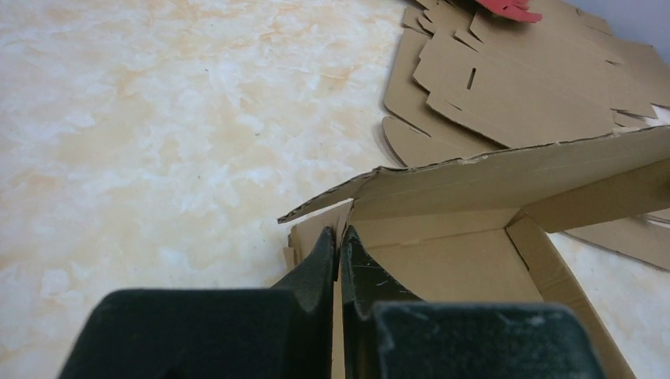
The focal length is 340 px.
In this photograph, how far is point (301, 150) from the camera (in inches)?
11.84

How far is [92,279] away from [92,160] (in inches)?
3.62

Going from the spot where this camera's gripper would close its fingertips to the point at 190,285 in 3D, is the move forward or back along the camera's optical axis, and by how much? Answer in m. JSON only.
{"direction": "forward", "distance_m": 0.071}

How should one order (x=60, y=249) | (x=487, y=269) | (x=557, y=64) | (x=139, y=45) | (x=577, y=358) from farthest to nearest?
(x=557, y=64) → (x=139, y=45) → (x=487, y=269) → (x=60, y=249) → (x=577, y=358)

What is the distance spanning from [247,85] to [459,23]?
1.080ft

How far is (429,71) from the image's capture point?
0.389m

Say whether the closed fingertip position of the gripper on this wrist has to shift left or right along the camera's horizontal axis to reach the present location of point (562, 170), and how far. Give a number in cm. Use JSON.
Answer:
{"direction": "right", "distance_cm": 11.5}

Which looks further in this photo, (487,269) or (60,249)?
(487,269)

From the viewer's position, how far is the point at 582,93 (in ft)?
1.509

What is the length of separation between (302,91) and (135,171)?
0.549 ft

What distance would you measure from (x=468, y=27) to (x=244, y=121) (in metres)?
0.363

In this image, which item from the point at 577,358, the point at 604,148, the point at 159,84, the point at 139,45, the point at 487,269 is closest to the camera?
the point at 577,358

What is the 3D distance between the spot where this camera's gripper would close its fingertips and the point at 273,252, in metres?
0.110

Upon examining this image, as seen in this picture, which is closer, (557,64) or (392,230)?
(392,230)

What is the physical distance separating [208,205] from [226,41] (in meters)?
0.197

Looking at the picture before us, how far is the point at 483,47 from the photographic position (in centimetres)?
45.8

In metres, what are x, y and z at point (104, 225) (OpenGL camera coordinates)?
(-0.159, -0.024, -0.227)

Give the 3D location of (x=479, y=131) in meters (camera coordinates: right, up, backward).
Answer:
(0.144, 0.060, -0.352)

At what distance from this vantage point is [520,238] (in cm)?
27.9

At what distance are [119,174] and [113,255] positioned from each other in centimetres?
6.3

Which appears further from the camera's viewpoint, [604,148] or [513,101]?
[513,101]

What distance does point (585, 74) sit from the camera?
49.2cm

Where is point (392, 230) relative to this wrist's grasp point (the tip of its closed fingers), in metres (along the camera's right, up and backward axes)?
(0.038, -0.011, -0.104)

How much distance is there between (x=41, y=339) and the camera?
0.187 meters

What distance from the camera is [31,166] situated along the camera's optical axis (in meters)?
0.236

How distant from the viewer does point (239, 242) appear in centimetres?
24.3

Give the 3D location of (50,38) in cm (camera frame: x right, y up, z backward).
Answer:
(-26.0, 13.5, -30.2)
